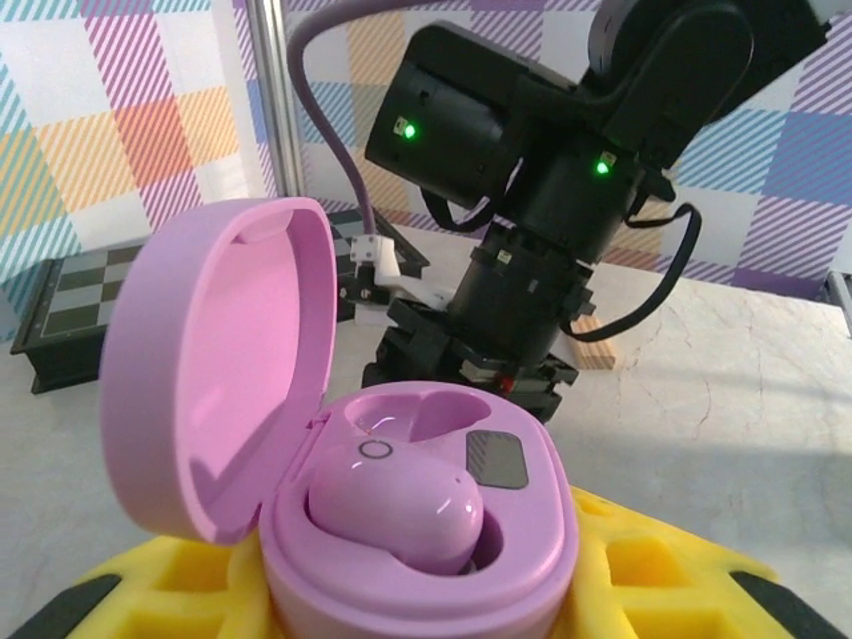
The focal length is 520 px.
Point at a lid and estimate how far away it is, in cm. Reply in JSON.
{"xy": [217, 356], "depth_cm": 6.9}
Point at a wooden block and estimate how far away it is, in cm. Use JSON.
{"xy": [595, 356], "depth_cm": 43.1}
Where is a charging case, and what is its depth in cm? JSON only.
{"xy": [217, 425], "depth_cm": 7.0}
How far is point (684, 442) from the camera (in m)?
0.366
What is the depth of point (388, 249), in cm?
29.9
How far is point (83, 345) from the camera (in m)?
0.421
